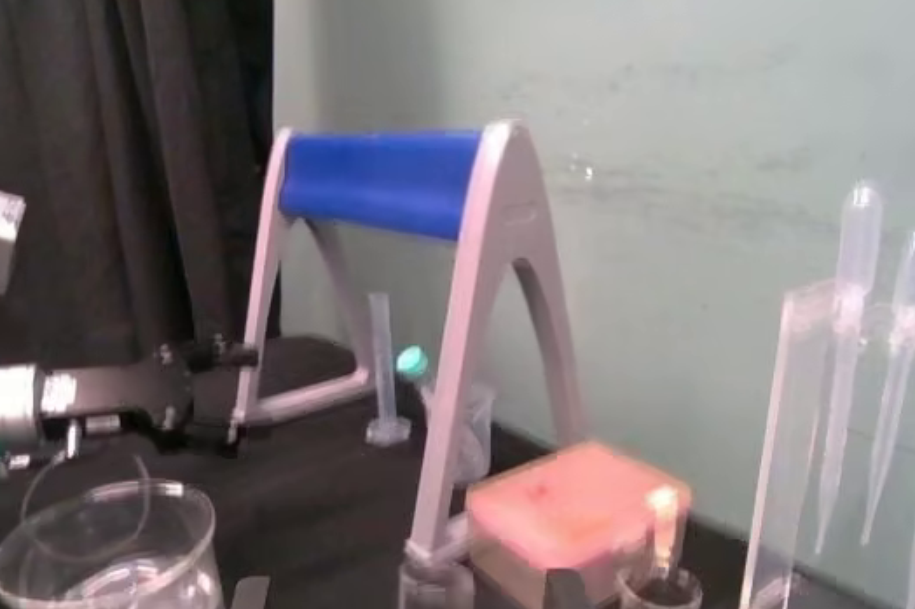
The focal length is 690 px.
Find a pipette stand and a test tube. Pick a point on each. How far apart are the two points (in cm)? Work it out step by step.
Pipette stand: at (463, 187), depth ≈ 42.7 cm
Test tube: at (390, 430), depth ≈ 64.0 cm
Gap across the image ≈ 17.8 cm
Depth gap = 64.0 − 42.7 = 21.3 cm
Straight-line distance = √(gap across the image² + depth gap²) = √(17.8² + 21.3²) = 27.8 cm
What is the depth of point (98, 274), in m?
1.160
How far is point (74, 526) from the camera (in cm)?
33.1
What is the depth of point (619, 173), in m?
0.785
